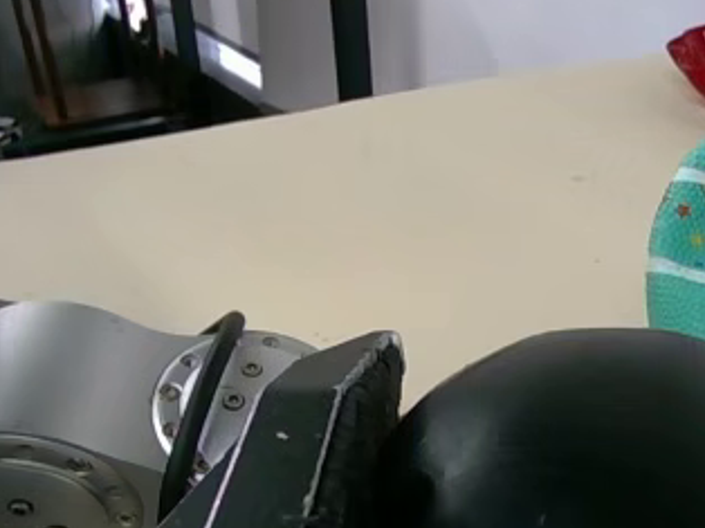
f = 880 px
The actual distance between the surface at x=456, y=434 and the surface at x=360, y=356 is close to 14 millimetres.
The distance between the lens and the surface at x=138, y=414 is 229 millimetres.
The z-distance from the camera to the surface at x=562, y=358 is 80 millimetres.
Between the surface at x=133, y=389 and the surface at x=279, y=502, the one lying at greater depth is the surface at x=133, y=389.
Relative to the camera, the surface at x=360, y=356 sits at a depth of 88 millimetres.
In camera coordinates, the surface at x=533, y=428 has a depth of 73 millimetres.
